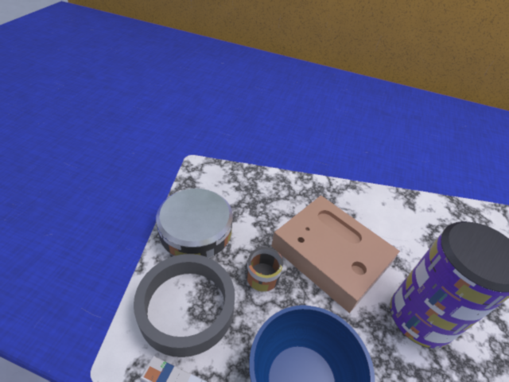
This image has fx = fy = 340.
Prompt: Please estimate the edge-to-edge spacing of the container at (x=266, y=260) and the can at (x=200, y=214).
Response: 1.4 inches

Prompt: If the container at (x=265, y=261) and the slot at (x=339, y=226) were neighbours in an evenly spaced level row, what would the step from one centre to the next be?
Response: 4.0 inches

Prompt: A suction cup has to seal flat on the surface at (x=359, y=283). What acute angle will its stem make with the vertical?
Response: 0 deg

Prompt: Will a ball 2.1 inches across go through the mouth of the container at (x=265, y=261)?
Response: No

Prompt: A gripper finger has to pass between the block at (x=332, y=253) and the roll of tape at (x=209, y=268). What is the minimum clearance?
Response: 2.8 inches

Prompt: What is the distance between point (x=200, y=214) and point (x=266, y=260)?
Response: 3.6 inches

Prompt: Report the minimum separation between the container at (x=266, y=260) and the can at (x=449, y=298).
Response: 4.6 inches

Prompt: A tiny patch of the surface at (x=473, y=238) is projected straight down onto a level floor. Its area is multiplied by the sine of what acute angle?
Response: 90 deg

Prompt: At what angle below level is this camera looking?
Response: 46 deg

